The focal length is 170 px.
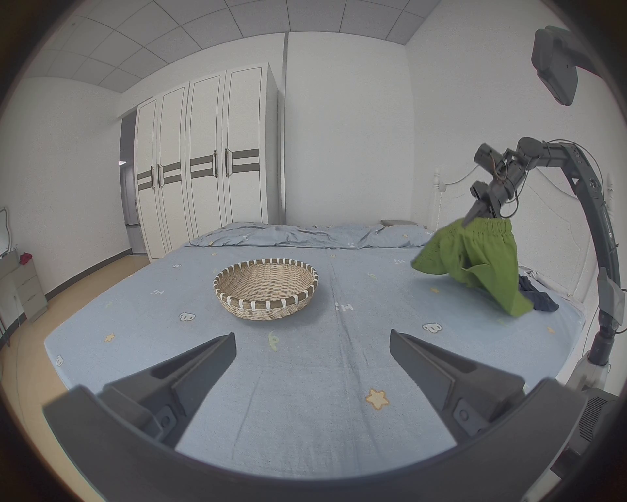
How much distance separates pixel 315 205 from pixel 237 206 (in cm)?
86.8

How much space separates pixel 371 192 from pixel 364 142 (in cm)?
57.9

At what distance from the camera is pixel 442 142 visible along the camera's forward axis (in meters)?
1.126

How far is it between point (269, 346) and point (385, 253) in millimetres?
720

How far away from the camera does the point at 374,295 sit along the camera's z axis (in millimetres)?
476

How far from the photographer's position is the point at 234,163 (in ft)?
4.089

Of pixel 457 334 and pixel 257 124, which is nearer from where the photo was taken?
pixel 457 334

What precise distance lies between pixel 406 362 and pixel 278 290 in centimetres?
46.2

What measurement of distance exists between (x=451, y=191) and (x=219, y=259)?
170.0 cm

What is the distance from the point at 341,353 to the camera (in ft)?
0.956

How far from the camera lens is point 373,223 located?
1.930m

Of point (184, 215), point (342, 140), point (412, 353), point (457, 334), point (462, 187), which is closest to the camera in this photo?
point (412, 353)

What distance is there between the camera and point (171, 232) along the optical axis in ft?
4.665

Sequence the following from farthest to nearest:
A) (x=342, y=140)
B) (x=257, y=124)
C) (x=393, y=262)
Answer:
(x=342, y=140)
(x=257, y=124)
(x=393, y=262)

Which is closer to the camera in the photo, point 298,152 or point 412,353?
point 412,353

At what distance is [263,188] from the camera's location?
133.1cm

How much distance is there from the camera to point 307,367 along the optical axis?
0.261m

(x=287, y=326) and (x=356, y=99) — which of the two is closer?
(x=287, y=326)

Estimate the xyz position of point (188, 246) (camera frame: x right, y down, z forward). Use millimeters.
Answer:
(-795, -30, 928)

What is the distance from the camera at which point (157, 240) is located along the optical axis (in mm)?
1441

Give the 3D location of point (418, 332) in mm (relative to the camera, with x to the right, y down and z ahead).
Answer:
(238, 184, 326)

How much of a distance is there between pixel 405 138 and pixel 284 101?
1450 mm

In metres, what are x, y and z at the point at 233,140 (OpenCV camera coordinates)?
(-0.675, -0.934, 1.180)
